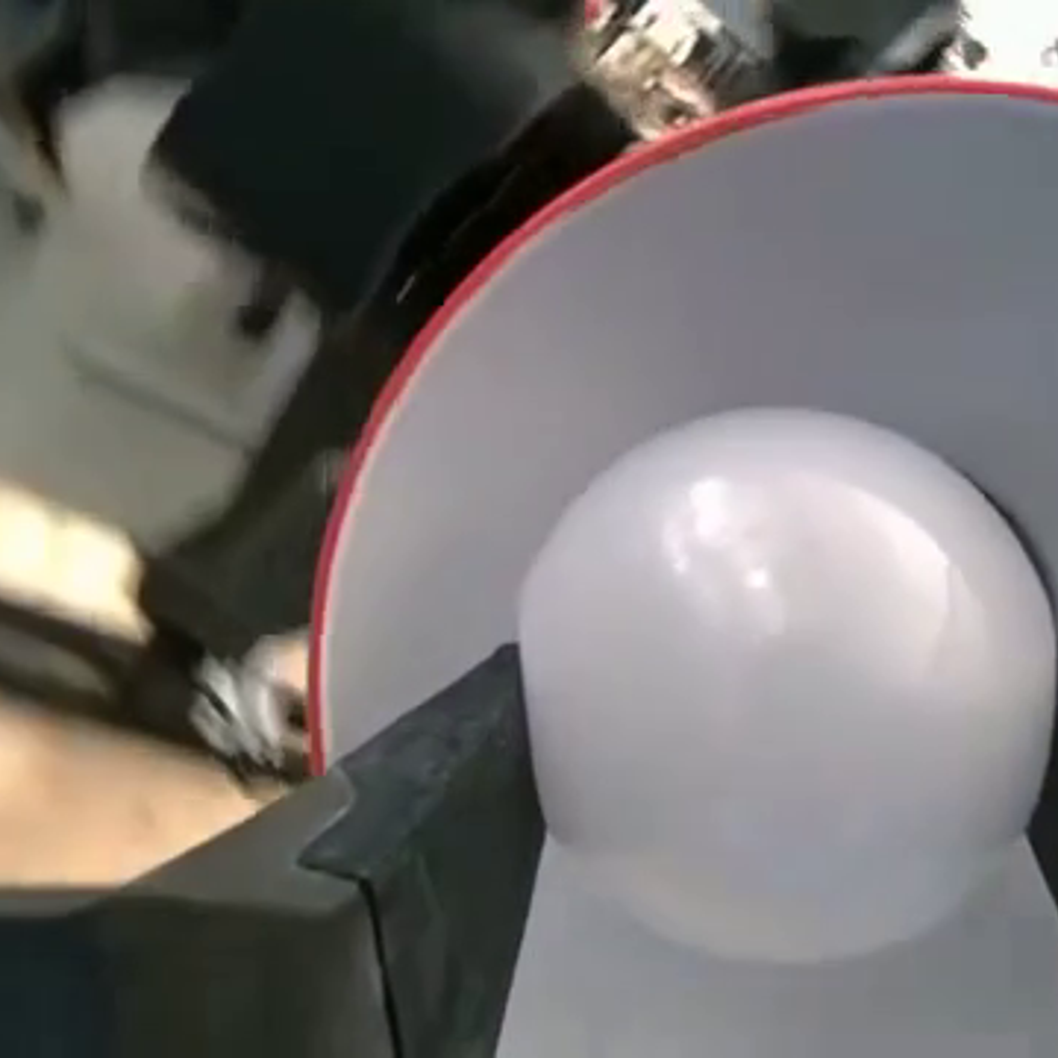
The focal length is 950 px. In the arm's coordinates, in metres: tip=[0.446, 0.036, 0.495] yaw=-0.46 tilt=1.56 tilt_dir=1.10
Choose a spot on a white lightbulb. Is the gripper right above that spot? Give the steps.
White lightbulb: at (792, 642)
Spot straight below the gripper: (768, 689)
Gap right in the picture ~ -0.008 m (measured in the arm's xy plane; from this camera angle, the point appears right of the landing spot)
Gap up in the picture ~ -0.014 m (measured in the arm's xy plane; from this camera angle, the point appears above the landing spot)
Picture right, in the arm's axes = (cos(yaw), sin(yaw)) = (cos(-0.46), sin(-0.46)) = (0.896, -0.444)
Picture up, in the arm's axes = (-sin(yaw), cos(yaw)) = (0.444, 0.896)
Move = gap right * picture right + gap up * picture up = -0.008 * (0.896, -0.444) + (-0.014) * (0.444, 0.896) = (-0.013, -0.009) m
Goal = tip + move = (0.446, 0.036) + (-0.013, -0.009) = (0.433, 0.027) m
Distance to move = sqrt((-0.013)**2 + (-0.009)**2) = 0.016 m
Lined up (within 0.02 m)? 0.016 < 0.02, so yes
